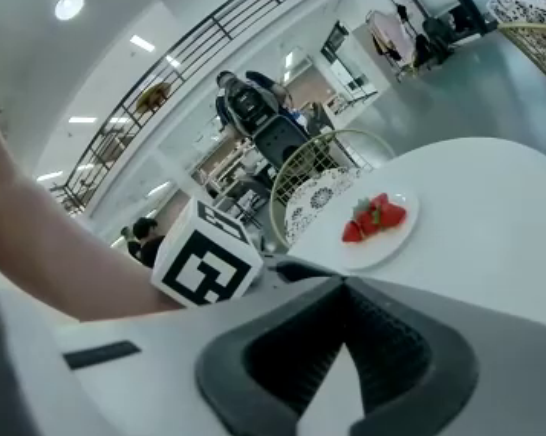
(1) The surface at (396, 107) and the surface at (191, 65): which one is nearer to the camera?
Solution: The surface at (396, 107)
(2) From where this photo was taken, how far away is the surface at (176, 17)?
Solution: 12.5 ft
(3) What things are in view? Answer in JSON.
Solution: ["gripper", "marker cube", "arm", "round white table", "white plate", "red fruit", "chair", "lacy white cover", "people", "clothes rack", "railing", "ceiling lights"]
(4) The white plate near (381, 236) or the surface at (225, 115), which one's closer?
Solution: The white plate near (381, 236)
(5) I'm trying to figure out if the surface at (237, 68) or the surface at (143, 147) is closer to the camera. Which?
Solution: The surface at (237, 68)
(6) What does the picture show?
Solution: A gripper is held near a round white table with a plate of red, strawberry-like fruit in a large, bright indoor space.
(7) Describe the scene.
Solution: A tilted wide-angle view shows a gripper with dark, ridged fingers in front of a round white table, where a white plate holds red strawberry-like pieces. A cube with a black-and-white marker pattern sits beside the gripper, and an arm reaches in from the left. Behind are a metal-framed chair with a lacy white cover, a few people, a clothes rack and a railed upper level in a bright indoor space.
